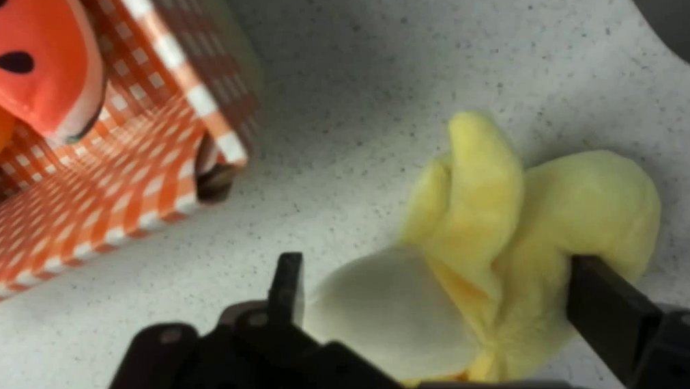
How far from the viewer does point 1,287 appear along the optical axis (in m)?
0.125

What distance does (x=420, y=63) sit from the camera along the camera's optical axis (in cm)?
17.7

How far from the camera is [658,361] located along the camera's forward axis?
0.094 m

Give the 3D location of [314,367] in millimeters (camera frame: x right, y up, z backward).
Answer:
(-6, -32, -91)

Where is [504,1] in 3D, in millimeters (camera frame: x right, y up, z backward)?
(51, 62, -165)

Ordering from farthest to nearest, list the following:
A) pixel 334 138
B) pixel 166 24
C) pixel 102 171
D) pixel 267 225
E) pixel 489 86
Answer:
pixel 267 225 → pixel 334 138 → pixel 489 86 → pixel 102 171 → pixel 166 24

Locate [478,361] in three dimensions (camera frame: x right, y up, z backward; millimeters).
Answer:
(43, -54, -162)

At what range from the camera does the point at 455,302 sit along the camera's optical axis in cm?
16.0

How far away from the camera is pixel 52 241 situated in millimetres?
125

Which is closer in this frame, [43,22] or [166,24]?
[166,24]

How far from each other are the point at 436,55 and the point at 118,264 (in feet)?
0.595

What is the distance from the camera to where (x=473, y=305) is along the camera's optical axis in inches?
6.20

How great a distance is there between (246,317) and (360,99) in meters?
0.100

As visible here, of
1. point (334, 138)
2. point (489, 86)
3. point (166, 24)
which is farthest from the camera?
point (334, 138)

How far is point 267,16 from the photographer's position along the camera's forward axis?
7.20 inches

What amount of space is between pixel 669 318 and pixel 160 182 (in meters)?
0.120

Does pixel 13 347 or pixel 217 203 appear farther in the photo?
pixel 13 347

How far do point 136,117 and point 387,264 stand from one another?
0.385 ft

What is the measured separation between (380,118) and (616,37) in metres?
0.080

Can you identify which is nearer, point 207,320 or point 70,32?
point 70,32

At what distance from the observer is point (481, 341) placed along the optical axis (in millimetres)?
160

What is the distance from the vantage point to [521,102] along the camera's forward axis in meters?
0.175

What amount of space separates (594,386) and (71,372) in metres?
0.277
